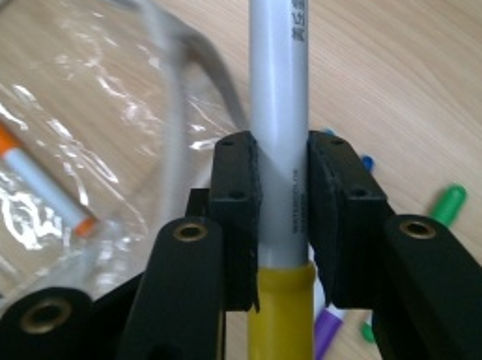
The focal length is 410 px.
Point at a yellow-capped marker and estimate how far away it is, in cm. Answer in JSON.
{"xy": [281, 99], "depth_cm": 10.4}
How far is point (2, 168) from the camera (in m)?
0.317
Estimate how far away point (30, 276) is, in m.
0.298
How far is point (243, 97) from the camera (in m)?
0.339
